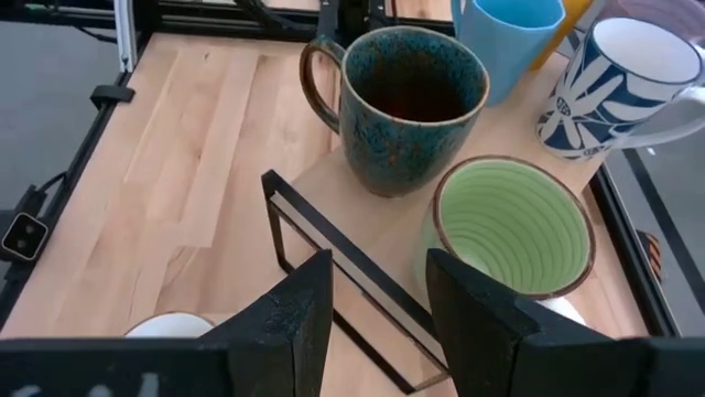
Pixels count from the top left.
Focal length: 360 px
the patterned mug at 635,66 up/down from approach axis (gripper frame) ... Up by 57 millimeters
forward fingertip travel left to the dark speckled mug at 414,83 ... 197 millimeters
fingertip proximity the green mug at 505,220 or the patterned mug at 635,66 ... The green mug
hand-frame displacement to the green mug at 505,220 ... Right by 92 millimeters / down by 38 millimeters / forward by 119 millimeters
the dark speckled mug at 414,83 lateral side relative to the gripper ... Right
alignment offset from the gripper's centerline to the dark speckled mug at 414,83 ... Right by 40 millimeters / up by 44 millimeters
